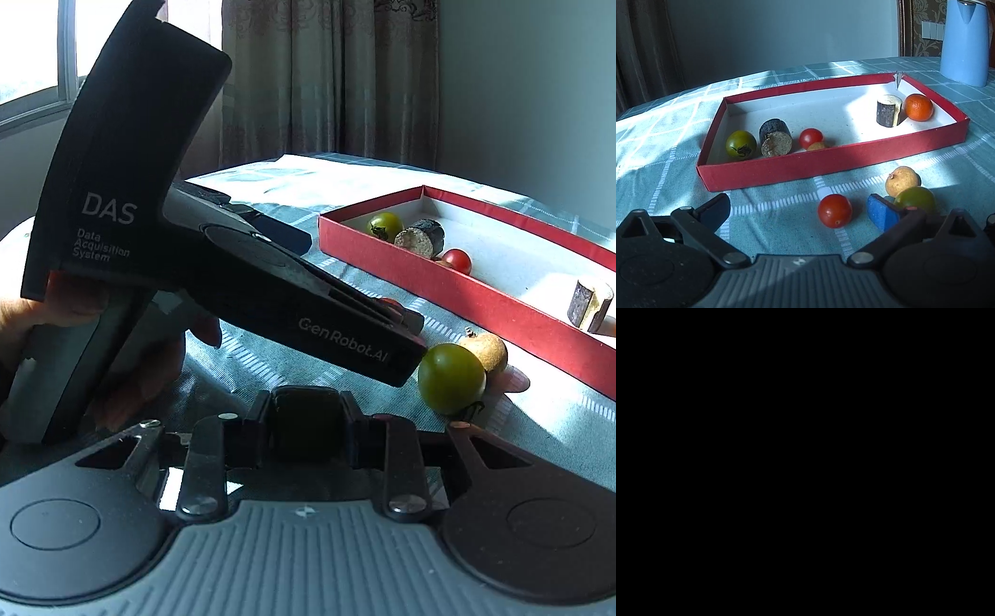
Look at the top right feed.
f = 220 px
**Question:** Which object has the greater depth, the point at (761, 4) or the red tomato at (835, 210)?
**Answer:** The point at (761, 4) is the farther one.

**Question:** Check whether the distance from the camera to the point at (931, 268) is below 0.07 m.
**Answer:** yes

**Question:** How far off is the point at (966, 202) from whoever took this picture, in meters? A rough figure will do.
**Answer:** About 0.16 m from the camera.

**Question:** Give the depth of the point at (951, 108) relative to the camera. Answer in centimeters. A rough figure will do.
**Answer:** Depth: 25 cm.

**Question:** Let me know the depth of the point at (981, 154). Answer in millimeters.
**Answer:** Roughly 206 mm from the viewpoint.

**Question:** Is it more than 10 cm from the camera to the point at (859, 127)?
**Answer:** yes

